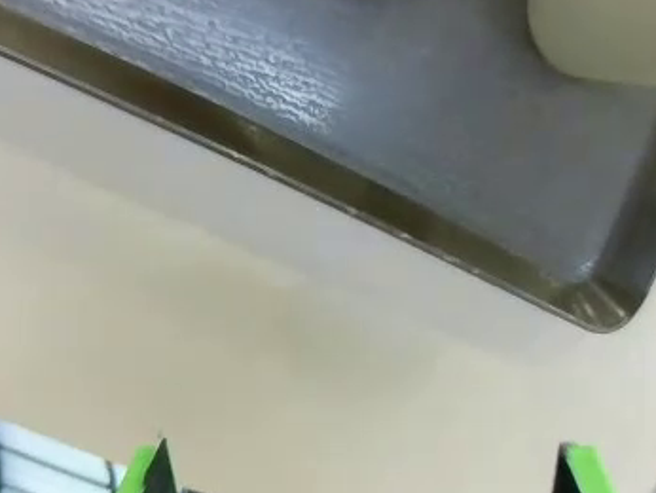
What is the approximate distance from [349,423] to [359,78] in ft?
0.568

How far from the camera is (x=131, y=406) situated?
31.6 centimetres

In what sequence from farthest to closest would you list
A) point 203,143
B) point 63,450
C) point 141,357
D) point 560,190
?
point 63,450
point 560,190
point 141,357
point 203,143

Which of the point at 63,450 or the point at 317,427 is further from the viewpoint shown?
the point at 63,450

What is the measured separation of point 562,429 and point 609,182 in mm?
150

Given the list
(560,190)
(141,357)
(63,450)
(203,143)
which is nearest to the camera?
(203,143)

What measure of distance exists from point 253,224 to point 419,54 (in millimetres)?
111

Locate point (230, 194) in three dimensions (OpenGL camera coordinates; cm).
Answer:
(-4.4, 2.4, -30.7)

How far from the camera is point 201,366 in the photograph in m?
0.322

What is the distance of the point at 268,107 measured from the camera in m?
0.298

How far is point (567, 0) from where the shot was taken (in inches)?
11.30

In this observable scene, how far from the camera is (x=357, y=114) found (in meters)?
0.310

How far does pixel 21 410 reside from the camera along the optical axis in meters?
0.302

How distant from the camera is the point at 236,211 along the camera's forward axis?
31.0 cm

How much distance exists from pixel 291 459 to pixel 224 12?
0.725 ft

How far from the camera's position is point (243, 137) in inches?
11.39

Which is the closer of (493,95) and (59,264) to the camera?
(59,264)

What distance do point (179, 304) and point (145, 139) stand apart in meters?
0.077

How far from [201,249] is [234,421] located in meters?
0.089

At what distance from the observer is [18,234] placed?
11.27 inches

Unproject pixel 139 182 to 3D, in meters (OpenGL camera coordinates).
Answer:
(-0.083, 0.028, -0.296)

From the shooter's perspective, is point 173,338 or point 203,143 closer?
point 203,143

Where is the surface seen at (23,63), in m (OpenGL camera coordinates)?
(-0.123, 0.074, -0.253)
